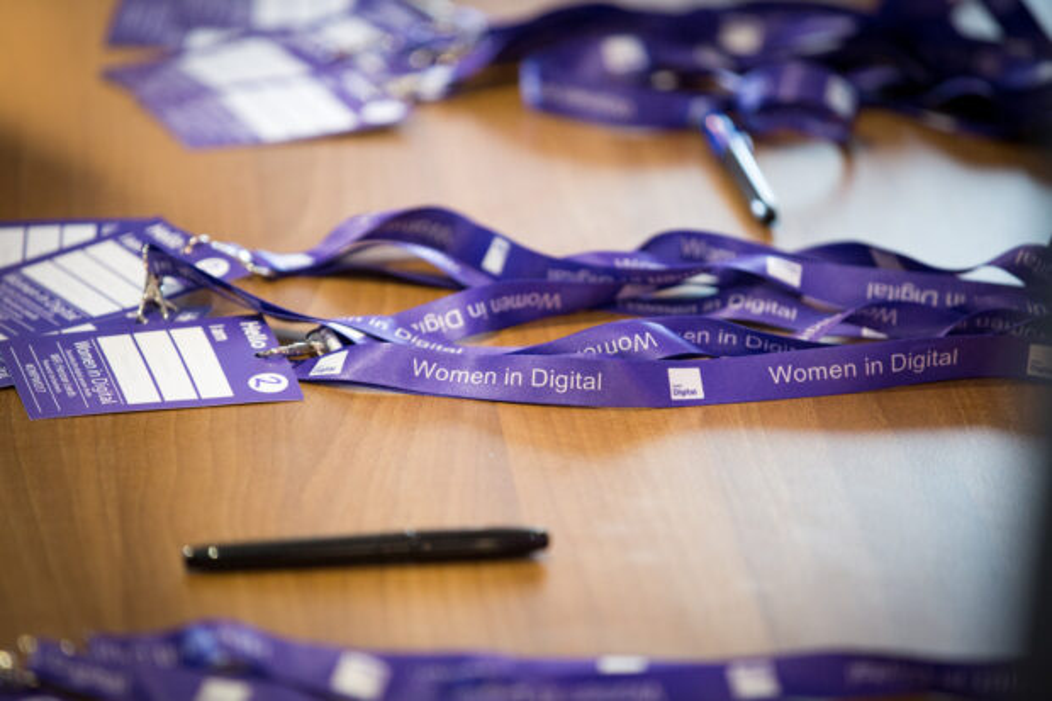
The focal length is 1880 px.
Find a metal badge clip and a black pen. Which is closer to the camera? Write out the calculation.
Metal badge clip: at (229, 252), depth ~ 87.5 cm
Black pen: at (367, 549), depth ~ 70.5 cm
Comparison: 70.5 < 87.5
Closer to the camera: black pen
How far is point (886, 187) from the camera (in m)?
0.952
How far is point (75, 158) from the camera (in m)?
0.965
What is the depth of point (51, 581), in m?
0.700
